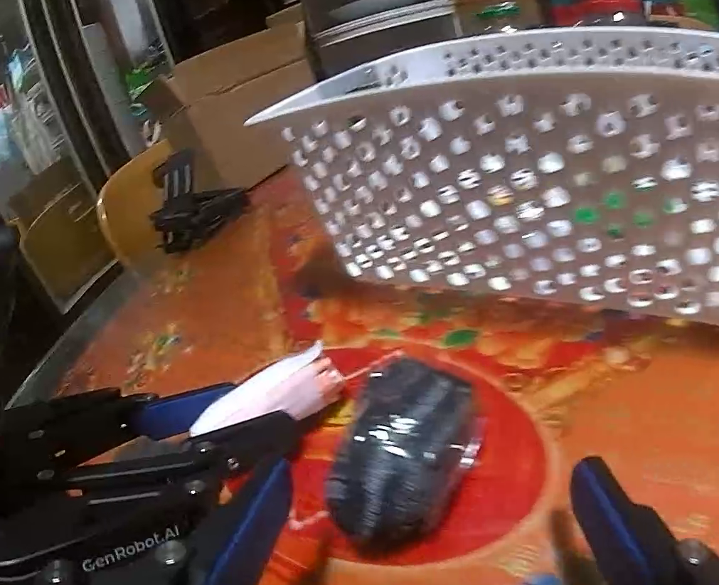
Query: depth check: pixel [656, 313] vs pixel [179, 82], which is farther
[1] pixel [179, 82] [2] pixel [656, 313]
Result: [1]
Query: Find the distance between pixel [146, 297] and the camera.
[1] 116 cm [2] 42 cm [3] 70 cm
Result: [2]
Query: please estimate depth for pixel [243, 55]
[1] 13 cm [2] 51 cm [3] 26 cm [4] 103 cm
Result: [2]
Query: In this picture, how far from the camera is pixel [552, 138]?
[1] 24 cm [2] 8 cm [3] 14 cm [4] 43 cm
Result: [3]
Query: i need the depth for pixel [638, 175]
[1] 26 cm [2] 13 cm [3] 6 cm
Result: [2]
